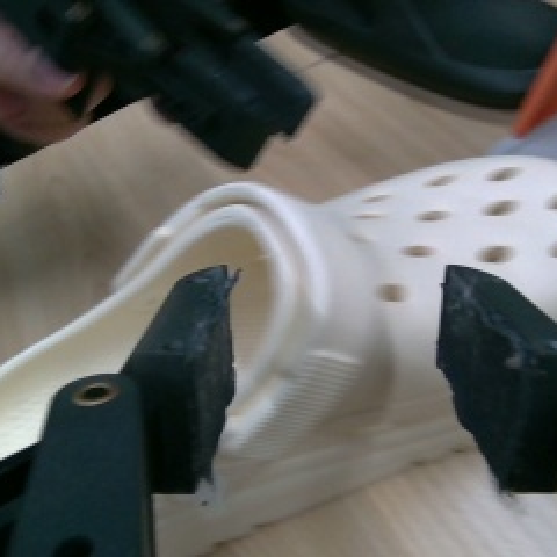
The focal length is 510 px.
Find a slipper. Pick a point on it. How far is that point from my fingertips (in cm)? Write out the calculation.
Where the fingertips would meet: at (335, 307), depth ≈ 11.2 cm
Slipper: at (340, 411), depth ≈ 15.2 cm
Ahead = object depth - fingertip depth = 15.2 - 11.2 = 4.0 cm
Right of the fingertips ≈ 0.4 cm
Down from the fingertips ≈ 3.4 cm
Distance = √(ahead² + right² + down²) = √(4.0² + 0.4² + 3.4²) = 5.3 cm
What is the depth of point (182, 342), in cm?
7.4
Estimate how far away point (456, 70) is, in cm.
29.7
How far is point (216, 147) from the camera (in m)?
0.176
